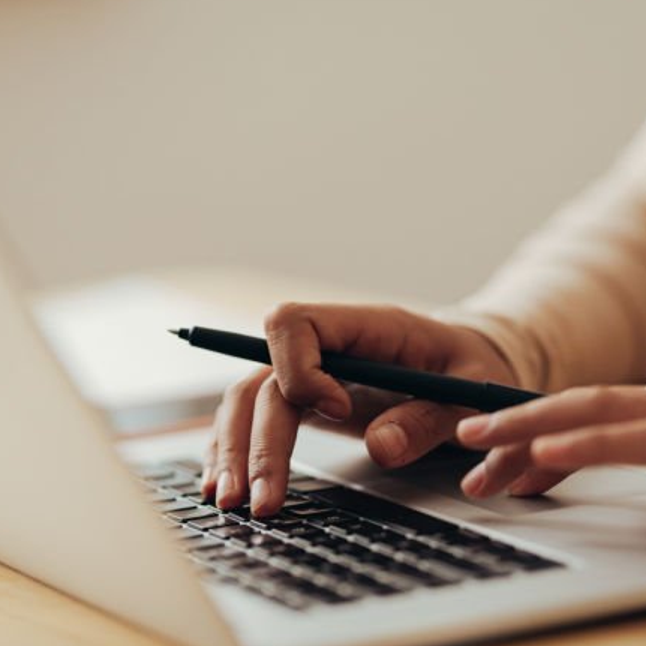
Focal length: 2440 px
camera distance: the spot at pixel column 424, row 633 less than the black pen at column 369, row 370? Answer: yes
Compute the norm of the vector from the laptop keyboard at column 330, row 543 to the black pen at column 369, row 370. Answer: 136 mm
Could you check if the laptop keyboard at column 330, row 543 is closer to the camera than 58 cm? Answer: no
